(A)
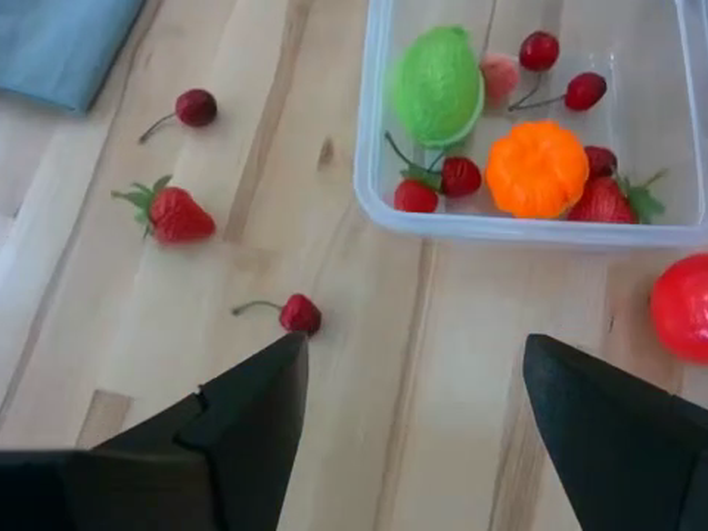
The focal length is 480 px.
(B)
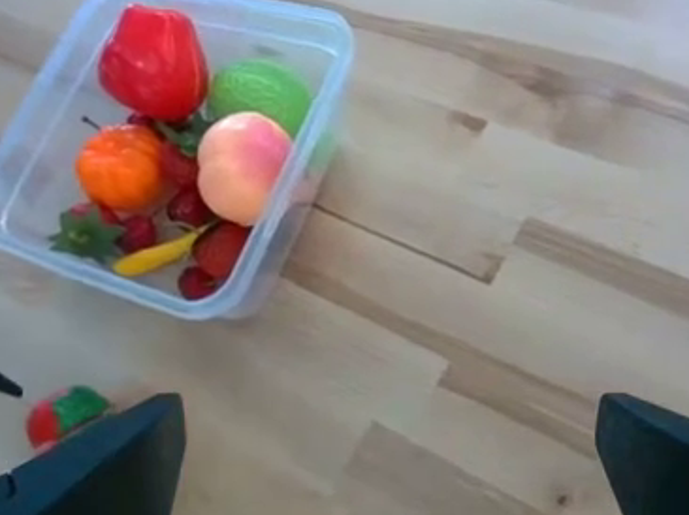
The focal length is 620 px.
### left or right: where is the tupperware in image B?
left

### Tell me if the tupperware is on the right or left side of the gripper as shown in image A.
right

